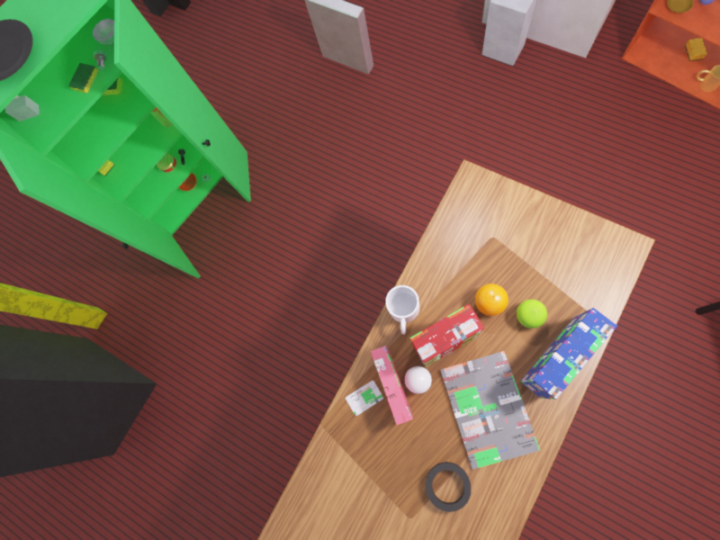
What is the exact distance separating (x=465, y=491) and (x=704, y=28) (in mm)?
2007

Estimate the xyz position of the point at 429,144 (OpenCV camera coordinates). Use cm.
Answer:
(33.0, -59.4, 226.1)

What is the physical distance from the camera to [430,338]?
1053 millimetres

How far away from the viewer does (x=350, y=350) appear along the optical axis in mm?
2076

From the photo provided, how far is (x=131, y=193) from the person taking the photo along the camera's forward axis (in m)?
2.18

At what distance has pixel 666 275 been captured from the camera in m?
1.96

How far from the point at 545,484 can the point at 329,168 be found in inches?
64.51

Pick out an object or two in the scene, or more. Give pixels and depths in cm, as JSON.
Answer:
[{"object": "box", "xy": [391, 385], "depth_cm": 115.5}]

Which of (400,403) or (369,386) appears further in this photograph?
(369,386)

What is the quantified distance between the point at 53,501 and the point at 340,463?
1658mm

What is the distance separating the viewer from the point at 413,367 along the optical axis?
1202 millimetres

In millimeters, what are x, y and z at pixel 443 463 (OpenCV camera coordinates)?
(203, 470, 1164)

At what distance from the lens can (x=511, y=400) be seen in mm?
1181

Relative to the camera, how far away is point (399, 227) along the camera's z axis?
85.89 inches

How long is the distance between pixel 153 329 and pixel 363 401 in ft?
4.56

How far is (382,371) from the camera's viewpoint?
116.7 centimetres

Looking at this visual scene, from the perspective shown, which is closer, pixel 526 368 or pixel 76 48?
pixel 526 368

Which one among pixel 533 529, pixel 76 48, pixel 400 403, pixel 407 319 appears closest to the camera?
pixel 400 403
